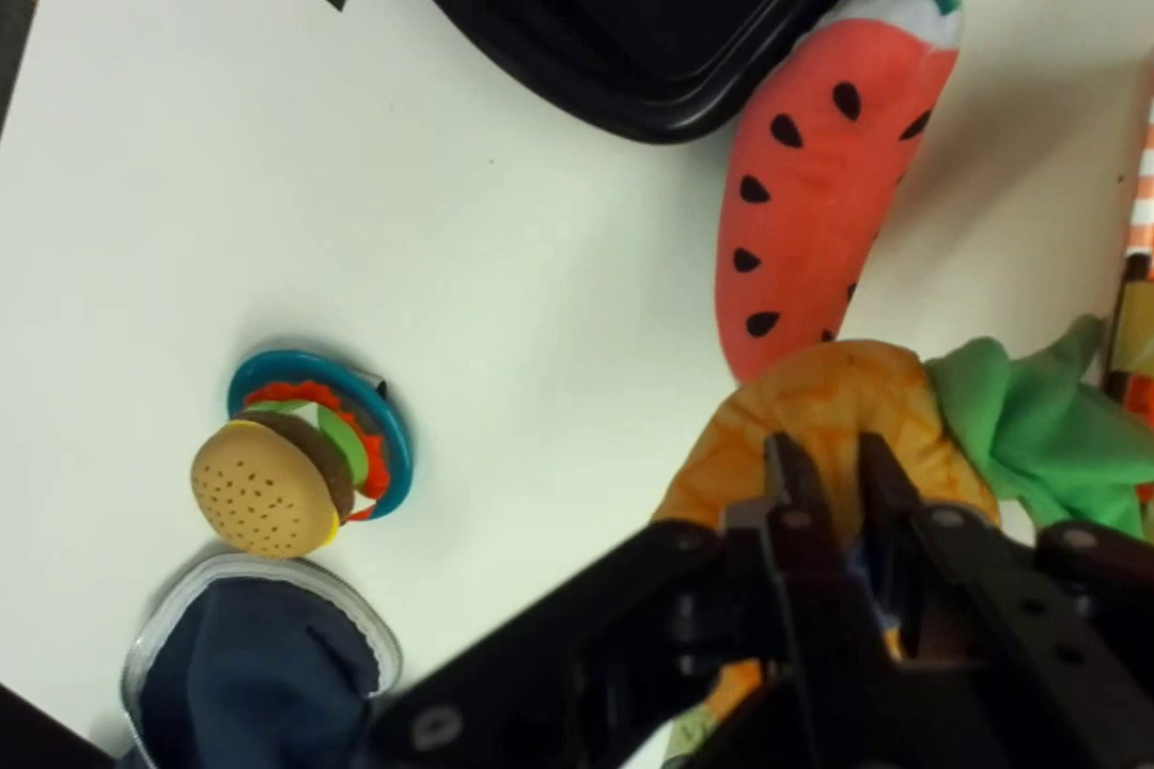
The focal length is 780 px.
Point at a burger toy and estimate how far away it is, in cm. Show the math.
Position in the image: (302, 468)
Edge pixels: (262, 556), (351, 370)
Apparent size = √((351 - 262)² + (556 - 370)²) = 206 px
Actual size ≈ 9.4 cm
Distance from the camera = focal length × actual size / apparent size = 780 × 9.4 / 206 = 35.6 cm
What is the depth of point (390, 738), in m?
0.082
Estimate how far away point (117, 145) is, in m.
0.333
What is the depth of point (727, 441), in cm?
16.4
